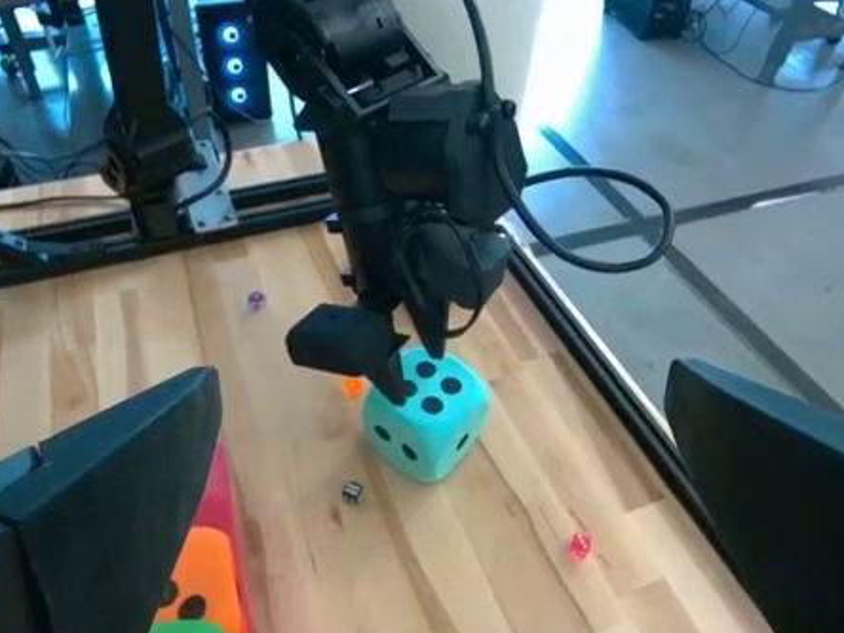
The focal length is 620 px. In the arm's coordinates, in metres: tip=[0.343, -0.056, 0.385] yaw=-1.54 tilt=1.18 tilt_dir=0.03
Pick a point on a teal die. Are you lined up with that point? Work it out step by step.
Teal die: pixel (422, 432)
Spot straight below the gripper: below the image
Gap right in the image ≈ 0.006 m
Gap up in the image ≈ 0.209 m
Image right, in the arm's axes = (cos(yaw), sin(yaw)) = (cos(-1.54), sin(-1.54)) = (0.031, -1.000)
Image up, in the arm's axes = (-sin(yaw), cos(yaw)) = (1.000, 0.031)
Move = gap right · image right + gap up · image up = 0.006 · (0.031, -1.000) + 0.209 · (1.000, 0.031) = (0.209, 0.000) m
New position = tip + move = (0.343, -0.056) + (0.209, 0.000) = (0.552, -0.056) m
Distance to move = √(0.209² + 0.000²) = 0.209 m
Lined up (within 0.02 m)? 0.209 ≥ 0.02, so no
